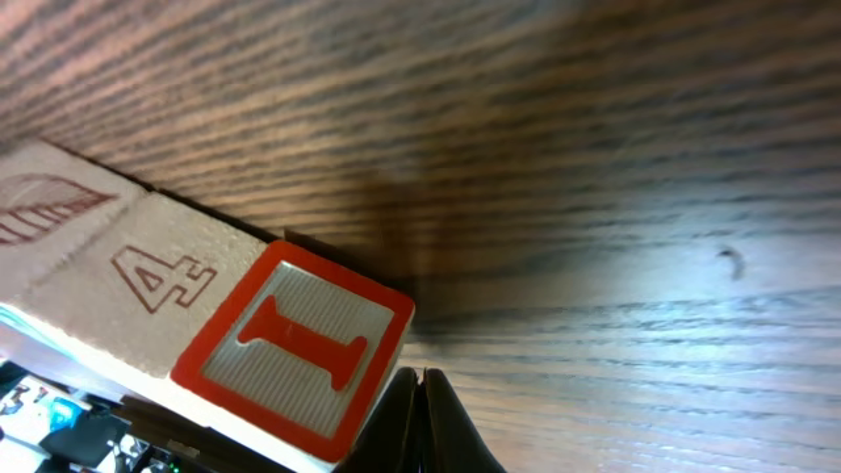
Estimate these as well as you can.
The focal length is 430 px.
<question>Is the block seen at column 66, row 197 to the gripper's left or to its right?</question>
<answer>Left.</answer>
<question>How far from the camera would you say the block seen at column 66, row 197 is (centimeters)?</question>
<answer>8.4 centimetres.</answer>
<question>Up or down, going by the wrist camera, to point the end effector at the block seen at column 66, row 197?</question>
<answer>Up.</answer>
